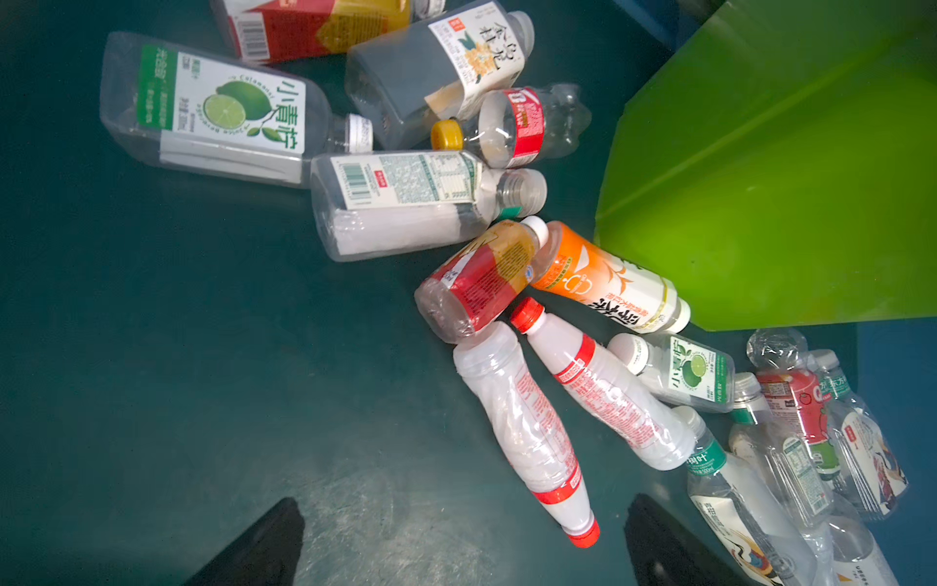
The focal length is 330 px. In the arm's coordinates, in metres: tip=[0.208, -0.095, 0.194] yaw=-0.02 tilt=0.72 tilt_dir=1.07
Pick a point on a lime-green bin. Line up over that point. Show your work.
Lime-green bin: pixel (760, 177)
Spot straight below the gripper: (371, 424)
Error right in the picture ≈ 0.241 m
Error up in the picture ≈ 0.163 m
Picture right, in the arm's axes = (cos(yaw), sin(yaw)) = (cos(-0.02), sin(-0.02)) = (1.000, -0.020)
Picture up, in the arm's axes = (-sin(yaw), cos(yaw)) = (0.020, 1.000)
Move = error right × picture right + error up × picture up = 0.241 × (1.000, -0.020) + 0.163 × (0.020, 1.000) = (0.244, 0.158) m
Target = tip + move = (0.208, -0.095) + (0.244, 0.158) = (0.452, 0.063) m
Length of the move = √(0.244² + 0.158²) = 0.291 m
Lined up already (within 0.02 m)? 0.291 ≥ 0.02, so no
